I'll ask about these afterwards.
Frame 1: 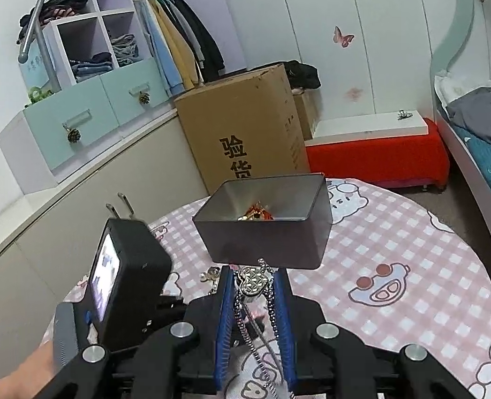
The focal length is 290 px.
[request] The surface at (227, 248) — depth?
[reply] 34 cm
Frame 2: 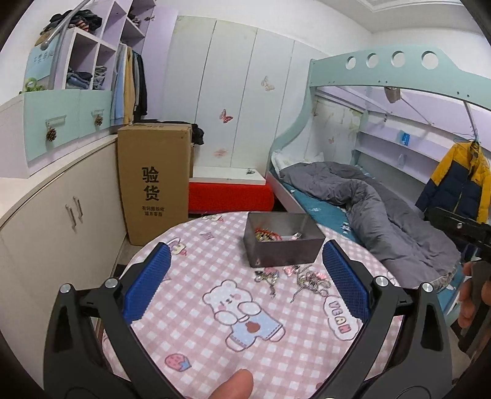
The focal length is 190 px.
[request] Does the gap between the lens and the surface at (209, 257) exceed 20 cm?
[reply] yes
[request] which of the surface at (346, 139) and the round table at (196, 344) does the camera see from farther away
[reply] the surface at (346, 139)
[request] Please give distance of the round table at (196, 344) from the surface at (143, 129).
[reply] 101 cm
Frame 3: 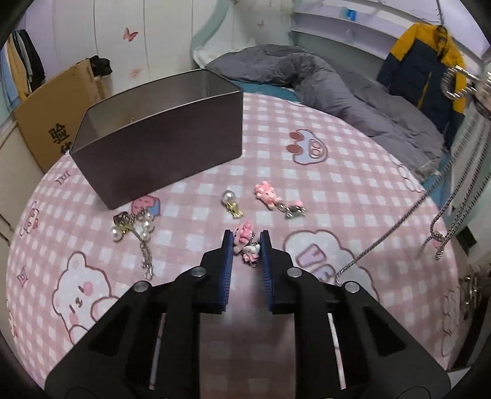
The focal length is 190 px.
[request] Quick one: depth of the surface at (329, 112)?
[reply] 66 cm
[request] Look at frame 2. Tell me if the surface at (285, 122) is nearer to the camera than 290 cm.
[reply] yes
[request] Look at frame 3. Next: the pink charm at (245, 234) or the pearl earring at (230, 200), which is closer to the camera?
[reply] the pink charm
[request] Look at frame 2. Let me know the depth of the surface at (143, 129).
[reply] 89 cm
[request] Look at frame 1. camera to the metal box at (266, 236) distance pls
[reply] 30 cm
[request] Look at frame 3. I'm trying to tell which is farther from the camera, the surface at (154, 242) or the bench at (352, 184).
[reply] the bench at (352, 184)
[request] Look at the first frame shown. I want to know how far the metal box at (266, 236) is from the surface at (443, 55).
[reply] 165 cm
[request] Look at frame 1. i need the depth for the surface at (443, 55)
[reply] 120 cm
